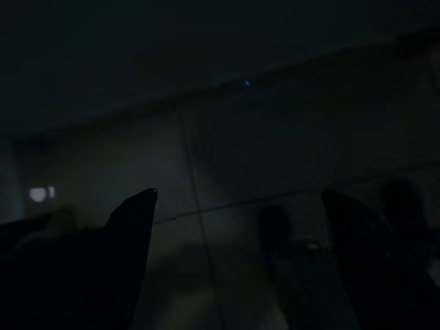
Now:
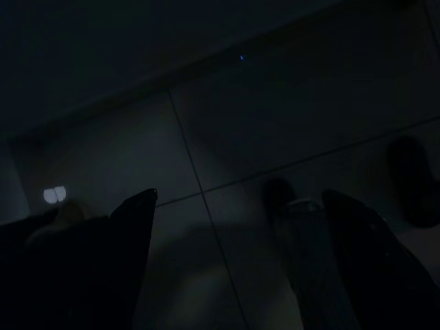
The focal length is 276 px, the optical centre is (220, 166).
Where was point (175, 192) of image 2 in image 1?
[172, 209]
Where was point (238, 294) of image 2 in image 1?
[224, 318]
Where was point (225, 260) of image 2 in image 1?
[215, 282]
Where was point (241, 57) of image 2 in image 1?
[251, 86]
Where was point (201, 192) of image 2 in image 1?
[197, 212]
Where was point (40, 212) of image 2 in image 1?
[34, 215]
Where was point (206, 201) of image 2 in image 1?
[202, 221]
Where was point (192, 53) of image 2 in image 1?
[205, 78]
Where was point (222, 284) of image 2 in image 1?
[209, 306]
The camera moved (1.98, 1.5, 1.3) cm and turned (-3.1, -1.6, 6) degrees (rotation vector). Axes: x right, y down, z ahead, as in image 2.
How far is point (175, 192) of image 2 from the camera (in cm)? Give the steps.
Same point in image 1: (172, 209)
Lens distortion: small
With the camera's turn undone = (172, 209) rotated by (3.1, 1.6, -6) degrees = (184, 198)
Parallax in x = 184 - 175 = 9 px, too small to triangulate
Depth ≈ 65.6 cm
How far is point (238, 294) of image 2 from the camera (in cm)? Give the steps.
Same point in image 1: (224, 318)
Lens distortion: small
With the camera's turn undone = (224, 318) rotated by (3.1, 1.6, -6) degrees = (246, 298)
Parallax in x = 246 - 238 = 8 px, too small to triangulate
Depth ≈ 65.2 cm
